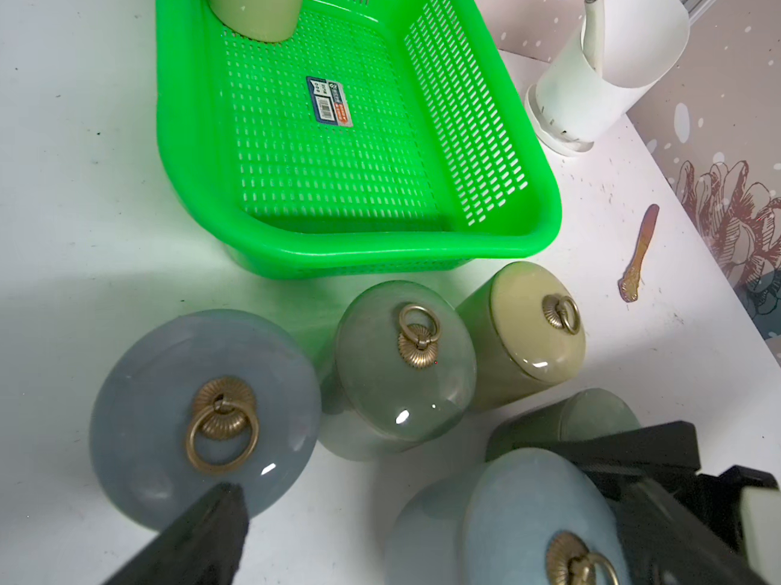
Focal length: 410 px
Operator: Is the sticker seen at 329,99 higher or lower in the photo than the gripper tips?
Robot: Higher.
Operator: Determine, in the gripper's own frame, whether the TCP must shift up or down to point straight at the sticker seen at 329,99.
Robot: Up.
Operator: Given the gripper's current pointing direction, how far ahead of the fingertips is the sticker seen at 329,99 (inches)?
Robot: 13.5in.
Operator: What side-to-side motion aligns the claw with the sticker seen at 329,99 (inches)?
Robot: Left: 3.9in.
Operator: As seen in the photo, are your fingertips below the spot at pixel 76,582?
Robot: No.
